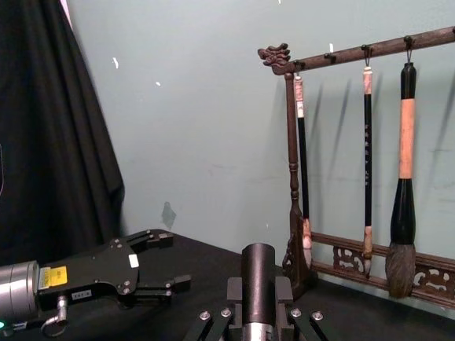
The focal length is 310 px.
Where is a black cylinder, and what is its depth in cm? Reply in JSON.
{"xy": [258, 261], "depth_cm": 16.2}
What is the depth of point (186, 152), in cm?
68.6
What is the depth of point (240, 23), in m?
0.511
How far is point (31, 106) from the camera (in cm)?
82.3
